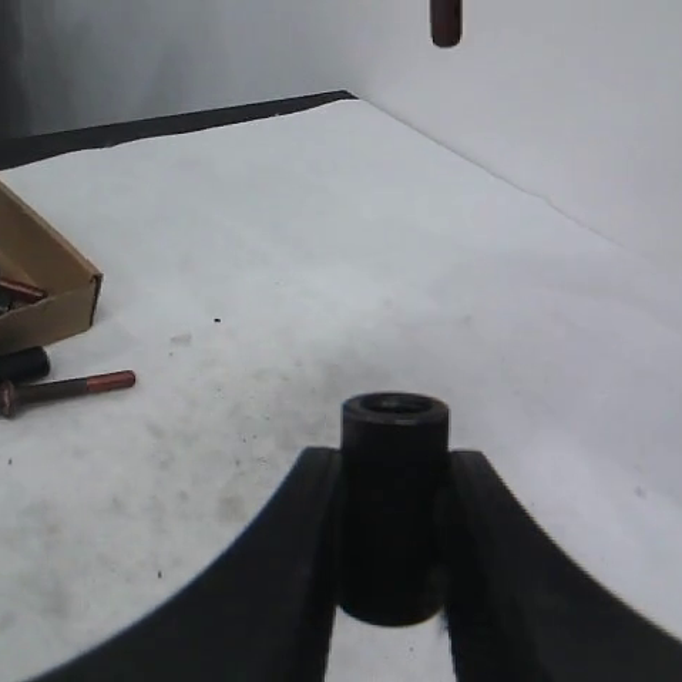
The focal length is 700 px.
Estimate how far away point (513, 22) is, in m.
0.76
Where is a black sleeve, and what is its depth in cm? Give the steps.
Position in the image: (395, 527)
Edges: (395, 392), (395, 625)
Apparent span = 625 - 392 = 233 px
Actual span ≈ 3.7 cm
Depth = focal length · actual span / apparent span = 700 · 3.7 / 233 = 11.1 cm
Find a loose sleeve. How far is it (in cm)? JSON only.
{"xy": [10, 368], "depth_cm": 37.7}
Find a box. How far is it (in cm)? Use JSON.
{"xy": [63, 264], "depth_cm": 43.0}
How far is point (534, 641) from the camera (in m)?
0.07
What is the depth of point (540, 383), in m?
0.53
